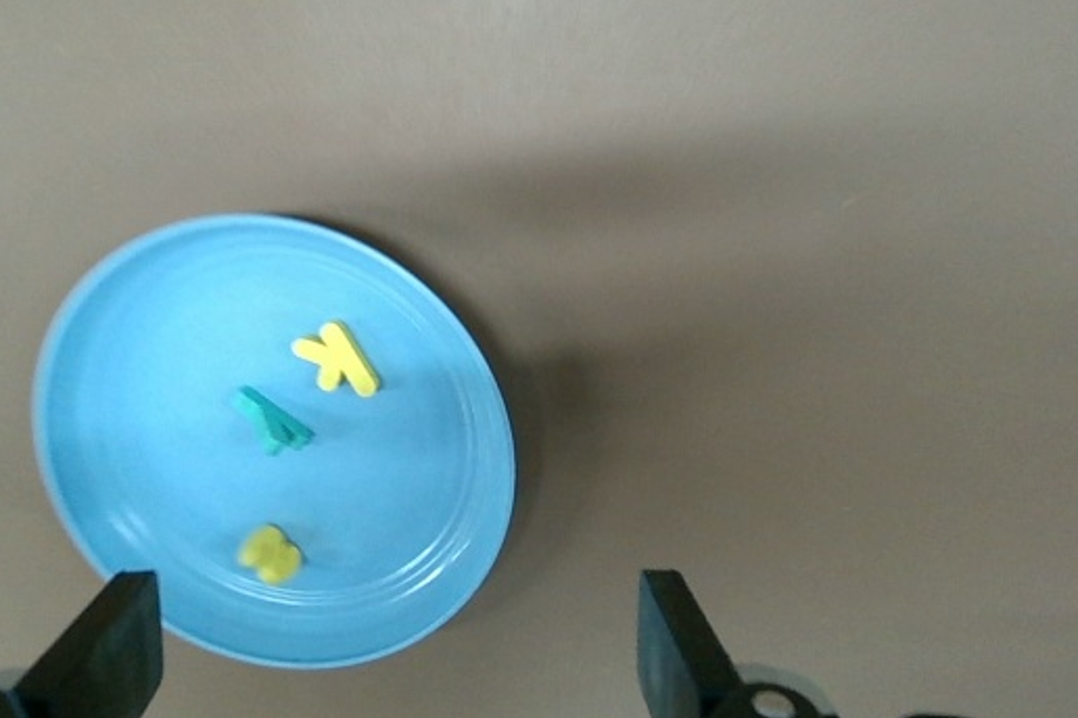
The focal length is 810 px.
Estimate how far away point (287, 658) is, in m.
0.348
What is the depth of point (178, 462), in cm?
34.8
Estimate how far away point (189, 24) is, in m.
0.307
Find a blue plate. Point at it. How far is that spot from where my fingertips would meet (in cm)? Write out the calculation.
Where the fingertips would meet: at (402, 588), depth ≈ 16.4 cm
Blue plate: at (136, 420), depth ≈ 34.3 cm
Forward = object depth − fingertip depth = 34.3 − 16.4 = 17.9 cm
Right of the fingertips ≈ -12.4 cm
Down from the fingertips ≈ -0.3 cm
Straight-line distance = √(forward² + right² + down²) = √(17.9² + (-12.4)² + (-0.3)²) = 21.8 cm
